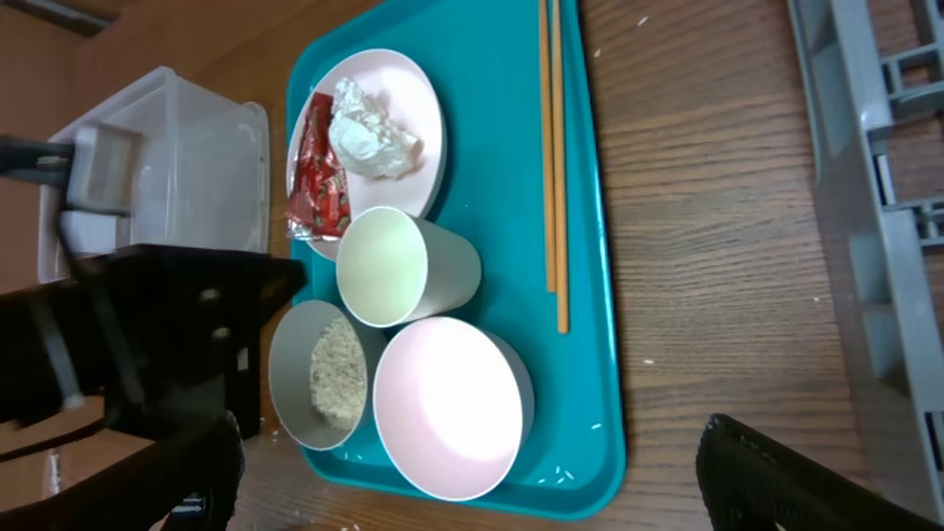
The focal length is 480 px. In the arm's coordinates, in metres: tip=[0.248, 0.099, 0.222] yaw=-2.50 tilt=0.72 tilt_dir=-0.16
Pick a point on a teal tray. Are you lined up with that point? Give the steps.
Teal tray: at (466, 39)
Spot straight below the gripper: (664, 343)
Offset right in the picture: about -0.144 m
Offset up in the picture: about 0.233 m
Picture right, in the arm's axes = (cos(yaw), sin(yaw)) = (cos(-2.50), sin(-2.50)) = (-0.801, -0.598)
Picture up, in the arm's axes = (-sin(yaw), cos(yaw)) = (0.598, -0.801)
Move = offset right * picture right + offset up * picture up = -0.144 * (-0.801, -0.598) + 0.233 * (0.598, -0.801) = (0.255, -0.101) m
Goal = tip + move = (0.248, 0.099) + (0.255, -0.101) = (0.503, -0.002) m
Distance to move = sqrt(0.255^2 + (-0.101)^2) = 0.274 m
Lined up (within 0.02 m)? 0.274 >= 0.02, so no
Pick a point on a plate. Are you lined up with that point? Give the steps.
Plate: at (391, 78)
Spot straight below the gripper: (664, 343)
Offset right in the picture: about -0.216 m
Offset up in the picture: about 0.214 m
Picture right, in the arm's axes = (cos(yaw), sin(yaw)) = (cos(-2.50), sin(-2.50)) = (-0.801, -0.598)
Picture up, in the arm's axes = (-sin(yaw), cos(yaw)) = (0.598, -0.801)
Move = offset right * picture right + offset up * picture up = -0.216 * (-0.801, -0.598) + 0.214 * (0.598, -0.801) = (0.301, -0.042) m
Goal = tip + move = (0.248, 0.099) + (0.301, -0.042) = (0.549, 0.057) m
Distance to move = sqrt(0.301^2 + (-0.042)^2) = 0.304 m
Lined up (within 0.02 m)? 0.304 >= 0.02, so no
